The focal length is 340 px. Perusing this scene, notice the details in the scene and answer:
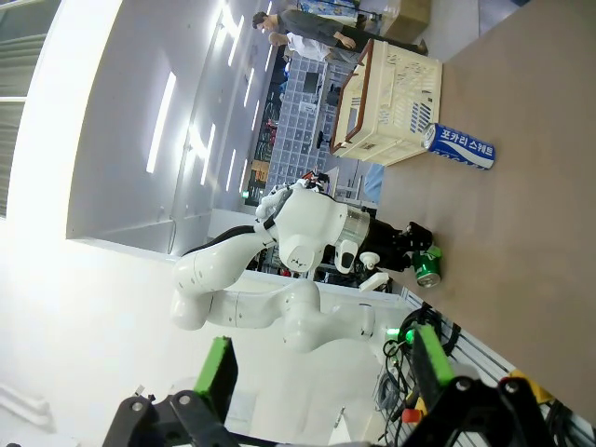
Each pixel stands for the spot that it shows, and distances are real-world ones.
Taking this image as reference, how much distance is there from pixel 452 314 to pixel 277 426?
6.392ft

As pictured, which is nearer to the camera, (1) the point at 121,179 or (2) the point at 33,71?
(2) the point at 33,71

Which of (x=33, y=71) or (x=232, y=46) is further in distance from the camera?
(x=232, y=46)

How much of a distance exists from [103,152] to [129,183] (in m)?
0.56

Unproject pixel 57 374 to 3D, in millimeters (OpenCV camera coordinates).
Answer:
(-1811, 1061, 1871)

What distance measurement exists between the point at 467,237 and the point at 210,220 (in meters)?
5.18

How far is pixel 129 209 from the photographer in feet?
8.89

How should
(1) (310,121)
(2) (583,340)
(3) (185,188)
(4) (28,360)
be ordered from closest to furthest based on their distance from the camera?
(2) (583,340)
(4) (28,360)
(3) (185,188)
(1) (310,121)

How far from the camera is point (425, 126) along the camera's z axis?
74.3 centimetres

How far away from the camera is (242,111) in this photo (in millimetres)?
5668

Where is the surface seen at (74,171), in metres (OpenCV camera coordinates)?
(-1.425, -0.374, 1.766)

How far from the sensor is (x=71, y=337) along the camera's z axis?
6.048ft

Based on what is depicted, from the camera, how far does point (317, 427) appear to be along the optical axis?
207.5cm

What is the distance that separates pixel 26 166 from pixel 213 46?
2943 mm

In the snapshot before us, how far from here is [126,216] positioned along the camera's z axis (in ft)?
8.75

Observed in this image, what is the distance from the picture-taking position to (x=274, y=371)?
1960mm

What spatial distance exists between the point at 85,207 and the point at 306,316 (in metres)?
1.87

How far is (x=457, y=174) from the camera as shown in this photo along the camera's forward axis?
62.8 cm

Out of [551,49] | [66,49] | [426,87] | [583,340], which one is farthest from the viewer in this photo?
[66,49]

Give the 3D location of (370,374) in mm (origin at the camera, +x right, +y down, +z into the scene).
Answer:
(441, 929, 2025)

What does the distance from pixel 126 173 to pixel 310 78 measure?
433.4 cm

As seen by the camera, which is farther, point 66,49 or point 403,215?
point 66,49

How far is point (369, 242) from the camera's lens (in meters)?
0.65
